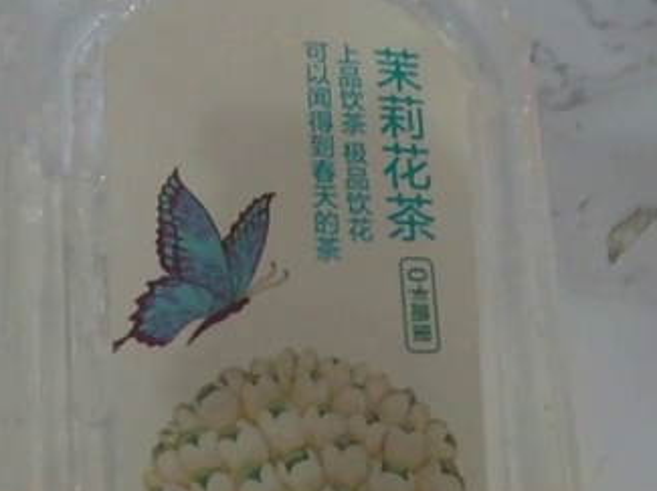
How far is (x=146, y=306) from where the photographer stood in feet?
0.193

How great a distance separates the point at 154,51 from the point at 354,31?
0.056ft

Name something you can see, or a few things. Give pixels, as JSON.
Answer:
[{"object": "clear bottle", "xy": [267, 328]}]

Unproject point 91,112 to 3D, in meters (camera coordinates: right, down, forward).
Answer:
(-0.020, -0.011, 0.066)

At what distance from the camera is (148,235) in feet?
0.200

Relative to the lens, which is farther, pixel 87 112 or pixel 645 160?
pixel 645 160

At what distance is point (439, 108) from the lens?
2.70 inches

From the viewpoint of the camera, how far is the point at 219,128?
0.065 meters

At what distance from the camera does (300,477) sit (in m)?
0.056

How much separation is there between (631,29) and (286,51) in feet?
0.371

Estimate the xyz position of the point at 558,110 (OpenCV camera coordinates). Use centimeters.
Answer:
(4.2, -2.5, 15.0)

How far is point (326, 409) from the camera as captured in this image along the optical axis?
0.058 meters

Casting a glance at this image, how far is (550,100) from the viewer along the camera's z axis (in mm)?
150

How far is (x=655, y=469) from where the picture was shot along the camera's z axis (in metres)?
0.134

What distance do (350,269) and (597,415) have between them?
0.088 m

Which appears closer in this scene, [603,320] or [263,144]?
[263,144]
